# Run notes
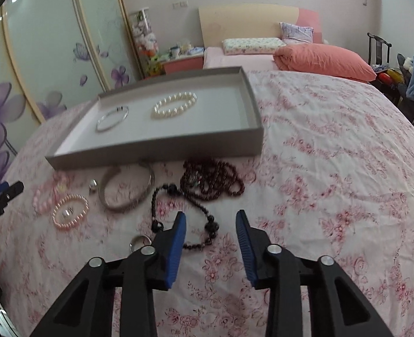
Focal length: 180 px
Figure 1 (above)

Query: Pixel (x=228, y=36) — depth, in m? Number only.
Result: 1.654
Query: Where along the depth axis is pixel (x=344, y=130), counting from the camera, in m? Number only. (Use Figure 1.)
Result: 0.190
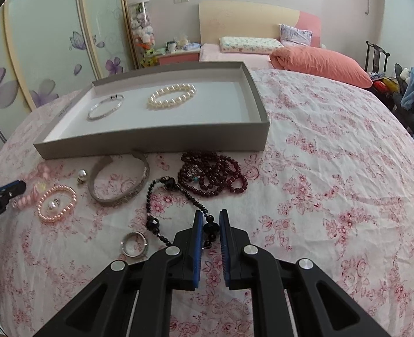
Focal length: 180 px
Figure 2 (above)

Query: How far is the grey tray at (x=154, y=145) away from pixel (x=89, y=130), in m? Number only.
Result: 0.144
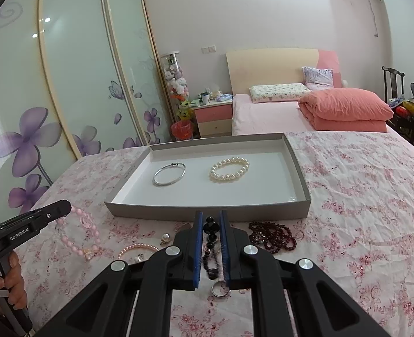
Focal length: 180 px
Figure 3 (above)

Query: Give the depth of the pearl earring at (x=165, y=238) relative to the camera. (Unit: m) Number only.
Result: 0.227
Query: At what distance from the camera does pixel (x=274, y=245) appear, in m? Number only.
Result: 0.189
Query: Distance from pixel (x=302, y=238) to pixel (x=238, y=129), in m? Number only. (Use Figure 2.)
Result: 0.104
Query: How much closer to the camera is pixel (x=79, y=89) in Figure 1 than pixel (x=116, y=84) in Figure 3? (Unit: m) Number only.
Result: 0.275
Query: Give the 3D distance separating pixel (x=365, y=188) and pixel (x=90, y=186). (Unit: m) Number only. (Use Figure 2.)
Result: 0.283
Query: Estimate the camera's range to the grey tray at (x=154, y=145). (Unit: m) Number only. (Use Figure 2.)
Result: 0.171
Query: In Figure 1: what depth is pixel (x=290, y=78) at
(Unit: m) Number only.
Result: 0.314
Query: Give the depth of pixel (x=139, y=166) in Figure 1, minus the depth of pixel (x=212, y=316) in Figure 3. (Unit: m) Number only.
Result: 0.063
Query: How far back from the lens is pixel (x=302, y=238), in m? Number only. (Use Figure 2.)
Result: 0.113
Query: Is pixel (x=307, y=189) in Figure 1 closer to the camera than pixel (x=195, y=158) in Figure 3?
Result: Yes
